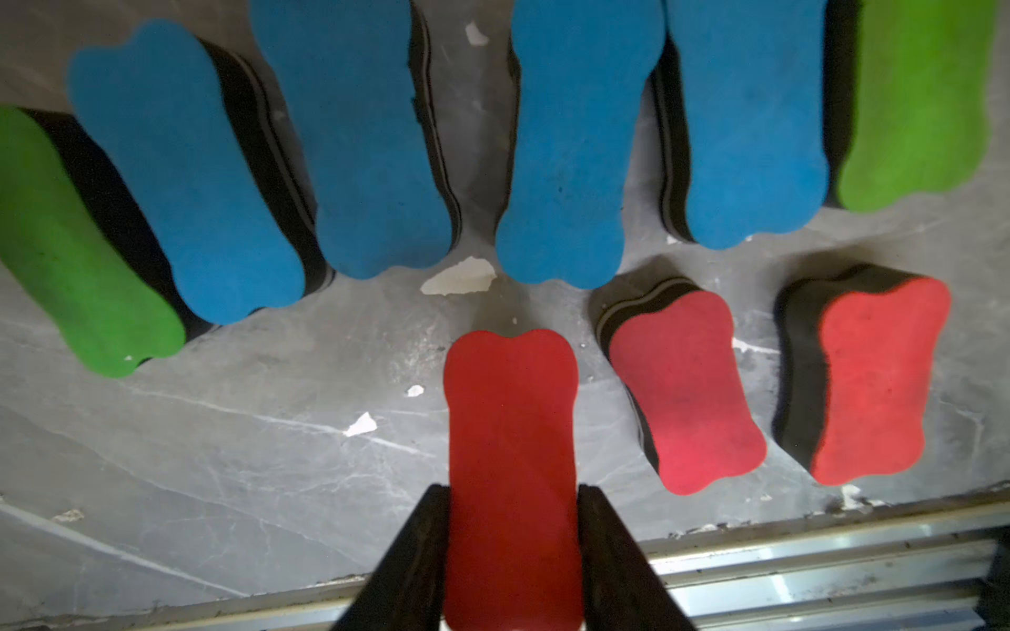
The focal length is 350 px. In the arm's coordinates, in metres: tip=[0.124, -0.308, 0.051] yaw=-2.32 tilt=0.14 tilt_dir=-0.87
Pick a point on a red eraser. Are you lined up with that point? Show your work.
Red eraser: pixel (513, 563)
Spot straight below the gripper: (507, 504)
Error right in the image ≈ 0.001 m
Error up in the image ≈ 0.000 m
Image right, in the arm's axes = (cos(yaw), sin(yaw)) = (cos(-2.32), sin(-2.32)) = (-0.681, -0.732)
Image up, in the arm's axes = (-sin(yaw), cos(yaw)) = (0.732, -0.681)
Move = error right · image right + error up · image up = 0.001 · (-0.681, -0.732) + 0.000 · (0.732, -0.681) = (-0.001, -0.001) m
Target = tip + move = (0.124, -0.308) + (-0.001, -0.001) = (0.123, -0.309) m
Distance to move = √((-0.001)² + (-0.001)²) = 0.001 m
Lined up (within 0.02 m)? 0.001 < 0.02, so yes
